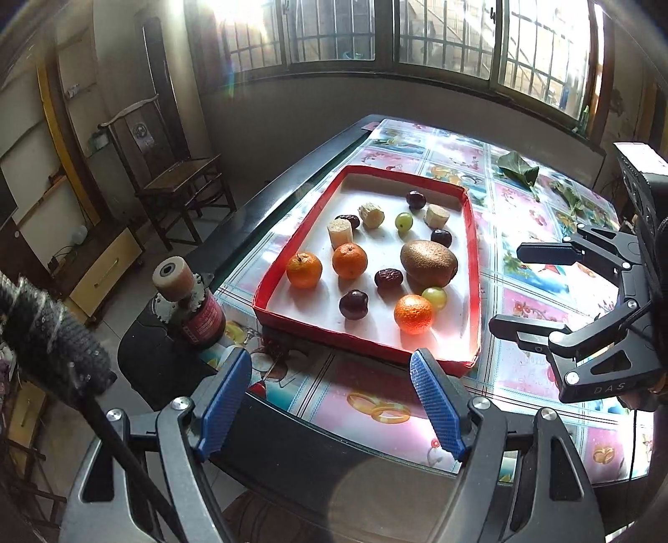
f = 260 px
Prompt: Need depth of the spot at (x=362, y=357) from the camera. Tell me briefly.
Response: It's about 0.218 m away.

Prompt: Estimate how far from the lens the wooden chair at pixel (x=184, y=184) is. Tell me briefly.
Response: Around 1.087 m.

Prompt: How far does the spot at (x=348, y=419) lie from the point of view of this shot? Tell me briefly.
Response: It's roughly 0.184 m from the lens.

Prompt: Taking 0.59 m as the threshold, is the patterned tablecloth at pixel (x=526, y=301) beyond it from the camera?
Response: No

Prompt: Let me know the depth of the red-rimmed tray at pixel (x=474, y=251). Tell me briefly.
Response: I'd say 0.263 m.

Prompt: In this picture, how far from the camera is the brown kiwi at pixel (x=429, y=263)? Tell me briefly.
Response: 0.235 m from the camera.

